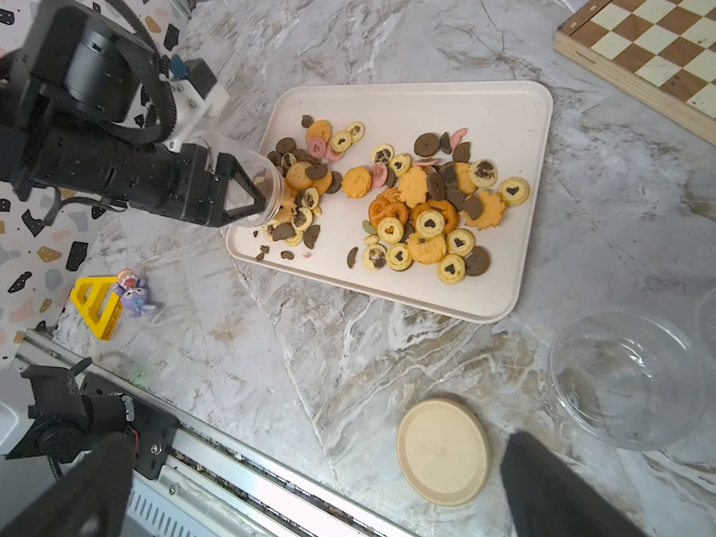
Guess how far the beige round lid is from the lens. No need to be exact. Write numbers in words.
Thirty-five centimetres
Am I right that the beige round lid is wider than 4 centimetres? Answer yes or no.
Yes
